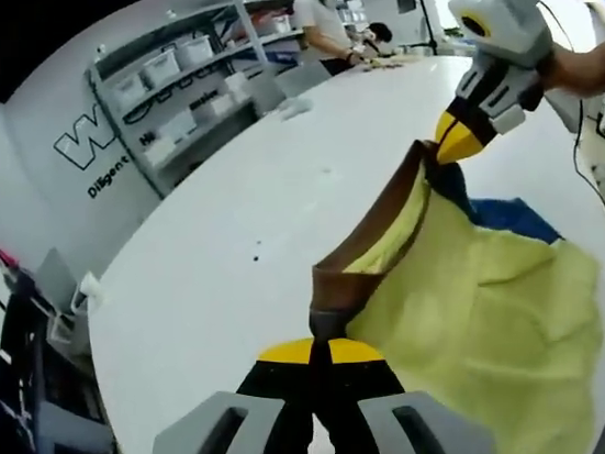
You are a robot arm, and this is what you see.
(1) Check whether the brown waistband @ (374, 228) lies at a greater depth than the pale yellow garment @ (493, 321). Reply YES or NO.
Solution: NO
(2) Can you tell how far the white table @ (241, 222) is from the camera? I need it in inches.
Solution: 18 in
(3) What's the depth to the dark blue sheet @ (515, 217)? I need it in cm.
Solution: 22 cm
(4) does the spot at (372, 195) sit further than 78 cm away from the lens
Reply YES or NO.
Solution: NO
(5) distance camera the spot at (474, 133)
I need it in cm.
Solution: 14 cm
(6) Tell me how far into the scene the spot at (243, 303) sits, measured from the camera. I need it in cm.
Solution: 31 cm
